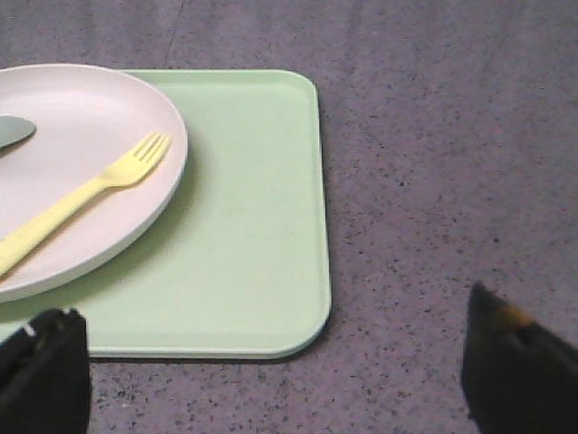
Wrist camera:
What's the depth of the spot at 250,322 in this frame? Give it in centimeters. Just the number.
32.0
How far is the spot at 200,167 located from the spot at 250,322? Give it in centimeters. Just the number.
13.5
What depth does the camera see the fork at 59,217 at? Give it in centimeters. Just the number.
36.7
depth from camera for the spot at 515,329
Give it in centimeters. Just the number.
10.0
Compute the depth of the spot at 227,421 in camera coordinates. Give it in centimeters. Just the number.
28.5
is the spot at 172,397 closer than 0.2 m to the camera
no
